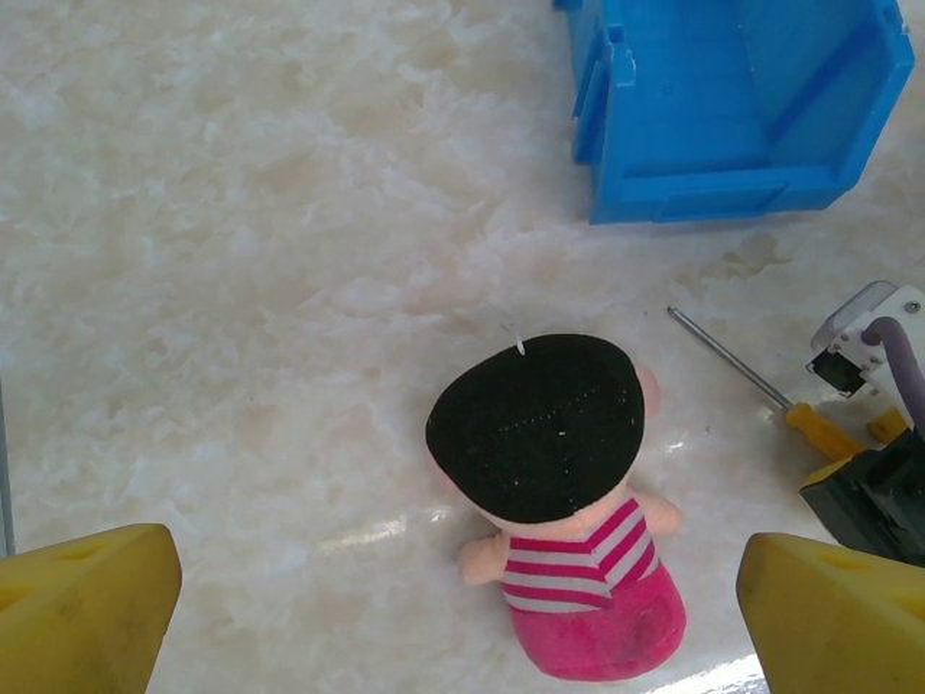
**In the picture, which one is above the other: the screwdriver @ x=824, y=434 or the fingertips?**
In the picture, the screwdriver @ x=824, y=434 is above the fingertips.

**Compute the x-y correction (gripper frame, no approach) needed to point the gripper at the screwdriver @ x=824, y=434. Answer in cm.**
It's 22.1 centimetres to the right and 12.2 centimetres down.

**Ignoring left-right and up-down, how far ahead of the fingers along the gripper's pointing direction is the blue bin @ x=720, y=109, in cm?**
37.6 centimetres or so.

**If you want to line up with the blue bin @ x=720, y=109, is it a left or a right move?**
Right.

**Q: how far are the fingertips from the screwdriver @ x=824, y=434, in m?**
That's about 0.332 metres.

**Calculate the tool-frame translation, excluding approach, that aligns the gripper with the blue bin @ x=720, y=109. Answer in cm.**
The in-plane displacement from the gripper axis to the blue bin @ x=720, y=109 amounts to 19.0 centimetres to the right and 5.1 centimetres up.

